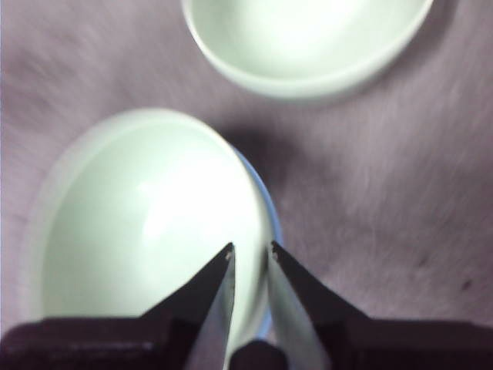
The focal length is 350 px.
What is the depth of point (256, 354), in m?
0.086
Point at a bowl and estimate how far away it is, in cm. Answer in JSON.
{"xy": [285, 49], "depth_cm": 23.6}
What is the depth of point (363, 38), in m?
0.214
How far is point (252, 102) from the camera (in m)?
0.242
